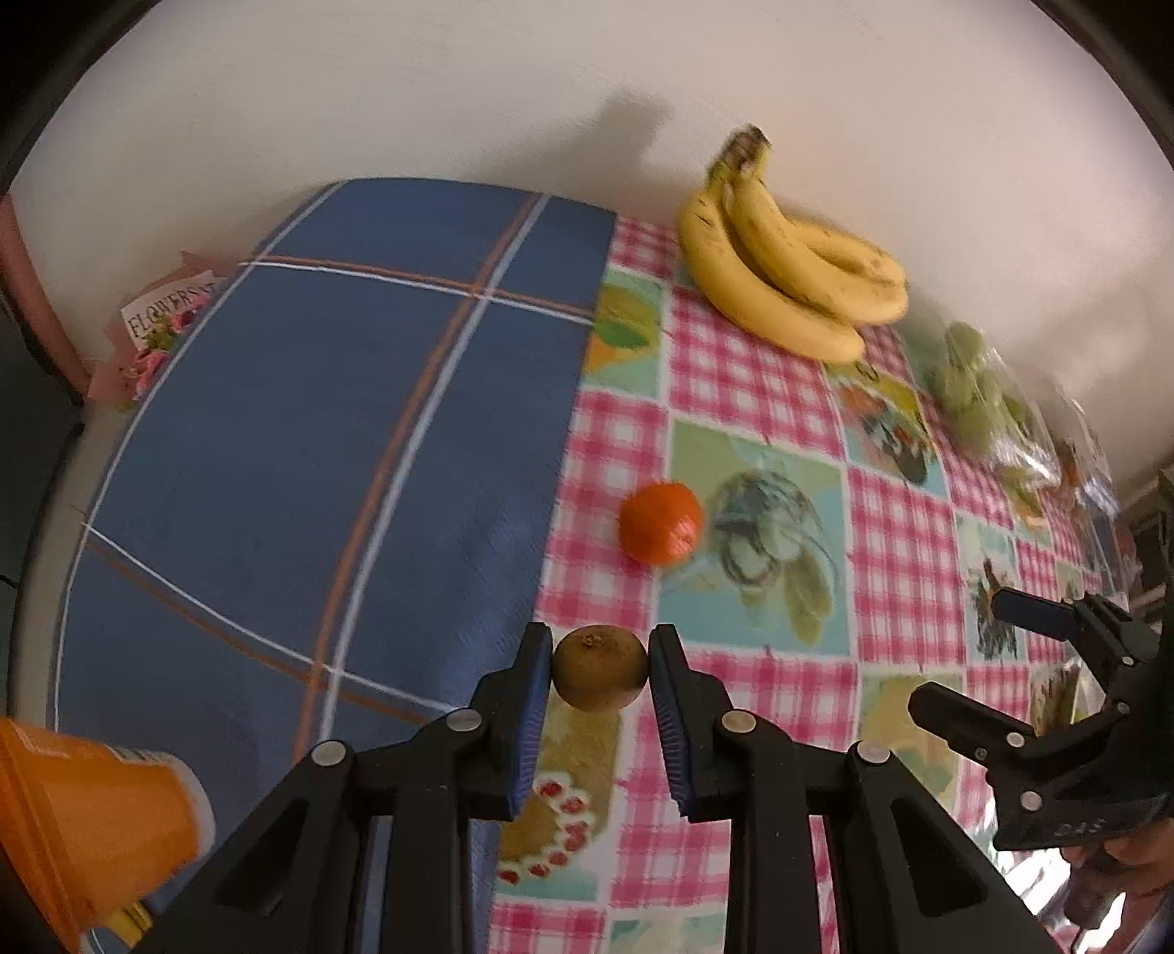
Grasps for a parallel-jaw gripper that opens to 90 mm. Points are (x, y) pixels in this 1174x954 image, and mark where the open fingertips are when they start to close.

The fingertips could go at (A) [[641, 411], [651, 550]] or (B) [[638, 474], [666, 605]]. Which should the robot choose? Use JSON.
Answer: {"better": "B", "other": "finger_hits_object"}

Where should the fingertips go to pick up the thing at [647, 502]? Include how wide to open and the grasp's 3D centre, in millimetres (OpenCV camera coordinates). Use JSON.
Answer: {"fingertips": [[603, 492], [695, 578]], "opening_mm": 56, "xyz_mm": [24, 8, 198]}

